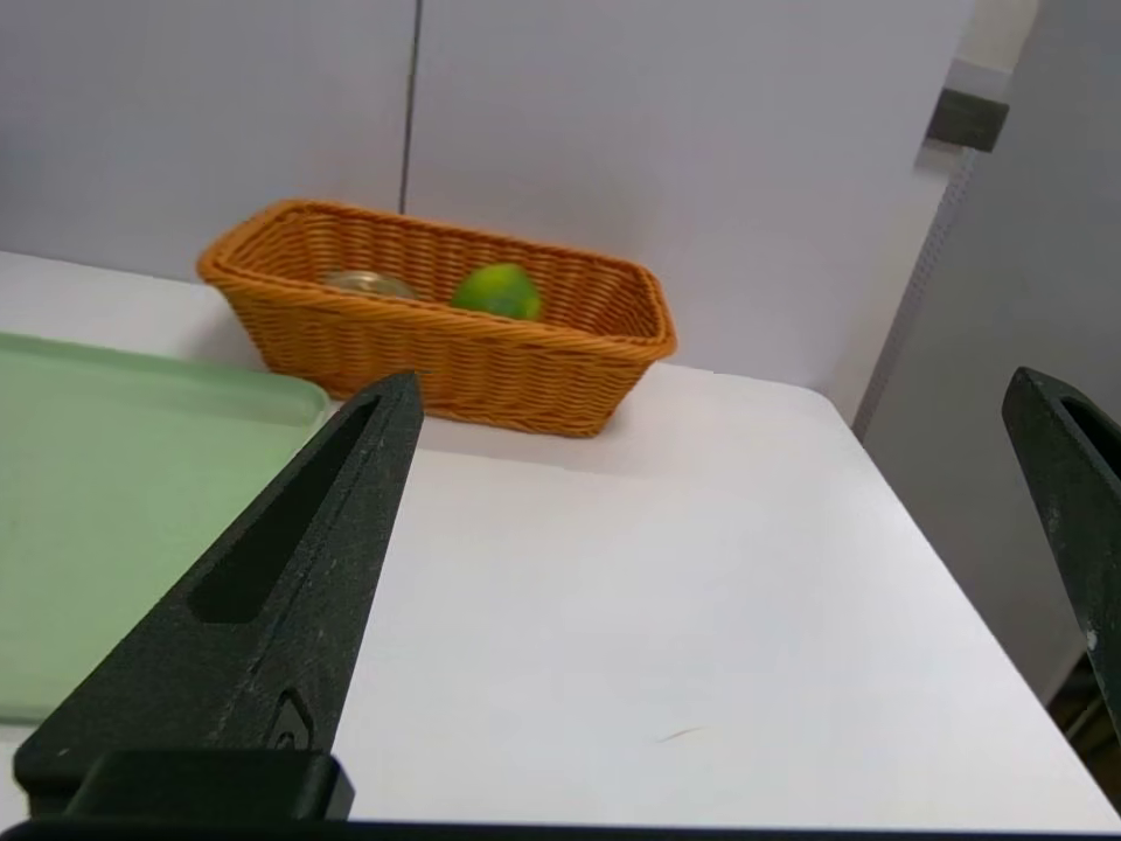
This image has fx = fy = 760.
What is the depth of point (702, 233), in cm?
63.5
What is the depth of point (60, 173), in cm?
56.6
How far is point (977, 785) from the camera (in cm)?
33.4
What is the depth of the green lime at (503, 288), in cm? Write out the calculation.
Real span ≈ 5.4 cm
Edges: (463, 281), (539, 296)
Span in pixels = √((539 − 463)² + (296 − 281)²) = 77 px
Depth = focal length × real span ÷ span in pixels = 760 × 5.4 ÷ 77 = 53.3 cm
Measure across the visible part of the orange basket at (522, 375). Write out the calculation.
Real span ≈ 26.2 cm
Edges: (200, 275), (655, 359)
Span in pixels = √((655 − 200)² + (359 − 275)²) = 463 px
